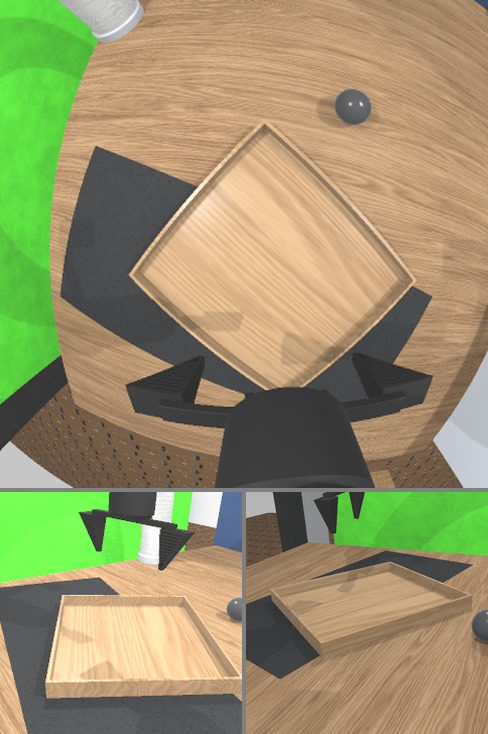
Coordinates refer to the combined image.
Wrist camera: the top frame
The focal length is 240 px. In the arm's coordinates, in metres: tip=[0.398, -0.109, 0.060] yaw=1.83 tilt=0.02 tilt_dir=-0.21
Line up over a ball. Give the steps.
Ball: at (352, 107)
Where the gripper would land: (274, 296)
Error right in the image ≈ 0.082 m
Error up in the image ≈ 0.212 m
Image right, in the arm's axes = (cos(yaw), sin(yaw)) = (cos(1.83), sin(1.83)) = (-0.256, 0.967)
Image up, in the arm's axes = (-sin(yaw), cos(yaw)) = (-0.967, -0.256)
Move = error right × image right + error up × image up = 0.082 × (-0.256, 0.967) + 0.212 × (-0.967, -0.256) = (-0.226, 0.025) m
New position = tip + move = (0.398, -0.109) + (-0.226, 0.025) = (0.172, -0.084) m
Distance to move = √((-0.226)² + 0.025²) = 0.227 m
Lined up to begin with (within 0.02 m)? 0.227 ≥ 0.02, so no
